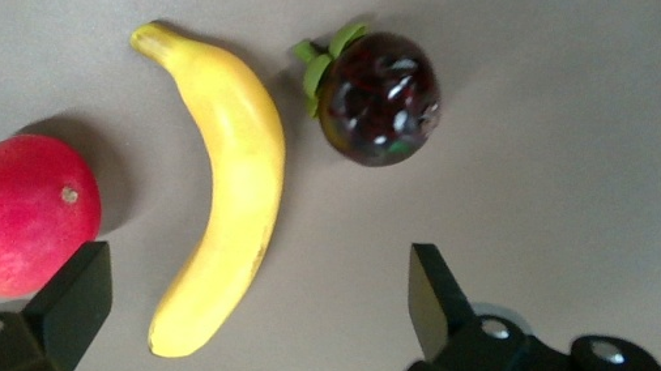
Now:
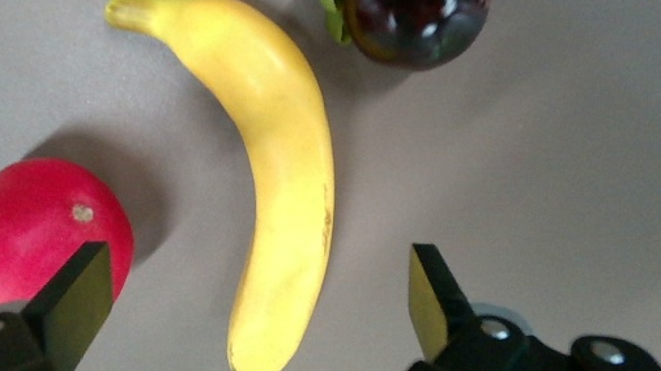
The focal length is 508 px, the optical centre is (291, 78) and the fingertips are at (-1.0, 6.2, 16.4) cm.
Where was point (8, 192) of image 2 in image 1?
[13, 164]
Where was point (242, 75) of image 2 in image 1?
[226, 126]
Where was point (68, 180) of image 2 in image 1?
[63, 164]
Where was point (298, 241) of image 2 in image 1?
[232, 262]
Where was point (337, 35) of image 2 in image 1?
[310, 113]
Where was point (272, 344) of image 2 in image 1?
[189, 332]
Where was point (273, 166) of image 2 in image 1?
[230, 201]
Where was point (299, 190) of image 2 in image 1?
[245, 225]
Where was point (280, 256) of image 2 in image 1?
[215, 269]
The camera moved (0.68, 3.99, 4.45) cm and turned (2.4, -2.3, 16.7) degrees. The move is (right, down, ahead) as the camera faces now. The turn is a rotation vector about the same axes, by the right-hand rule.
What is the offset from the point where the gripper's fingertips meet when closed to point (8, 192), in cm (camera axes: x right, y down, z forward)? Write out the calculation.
Match in image 1: (13, 164)
Lens distortion: small
Corrected for the turn = (13, 164) rotated by (-2.4, 2.3, -16.7) degrees = (75, 257)
Shift in x = 75 - 8 = 67 px
Pixels from centre = 75 - 291 = -216 px
Depth = (focal length * move right - pixels from centre * move ahead) / shift = (508 * 0.68 - (-216) * 4.45) / 67 = (345.44 - (-961.2)) / 67 = 1306.64 / 67 = 19.5 cm
Right of the camera = (x - centre x) * depth / focal length = (8 - 291) * 19.5 / 508 = -10.9 cm
Down from the camera = (y - centre y) * depth / focal length = (192 - 78) * 19.5 / 508 = 4.4 cm
From the fingertips = (right, down, depth) - fingertips = (-10.9, 4.4, 19.5) - (-1.0, 6.2, 16.4) = (-9.9, -1.8, 3.1) cm
Would the fingertips close on that exact spot? no
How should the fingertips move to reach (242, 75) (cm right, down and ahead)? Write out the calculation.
Match in image 1: (226, 126)
Lens distortion: small
Corrected for the turn = (226, 126) rotated by (-2.4, 2.3, -16.7) degrees = (266, 161)
Shift in y = 161 - 75 = 86 px
Pixels from centre = 161 - 78 = 83 px
Depth = (focal length * move down - pixels from centre * move ahead) / shift = (508 * 3.99 - 83 * 4.45) / 86 = (2026.92 - 369.35) / 86 = 1657.57 / 86 = 19.3 cm
Right of the camera = (x - centre x) * depth / focal length = (242 - 291) * 19.3 / 508 = -1.9 cm
Down from the camera = (y - centre y) * depth / focal length = (75 - 78) * 19.3 / 508 = -0.1 cm
From the fingertips = (right, down, depth) - fingertips = (-1.9, -0.1, 19.3) - (-1.0, 6.2, 16.4) = (-0.9, -6.3, 2.9) cm
Would the fingertips close on that exact spot? no
